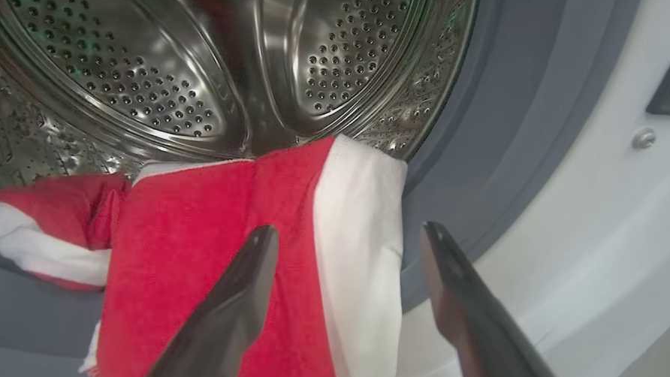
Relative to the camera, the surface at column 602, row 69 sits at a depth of 11.0 cm.
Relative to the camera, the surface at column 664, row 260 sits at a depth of 16.0 cm.
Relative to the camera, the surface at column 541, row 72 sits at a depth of 11.0 cm.
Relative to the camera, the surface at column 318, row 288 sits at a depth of 14.3 cm.
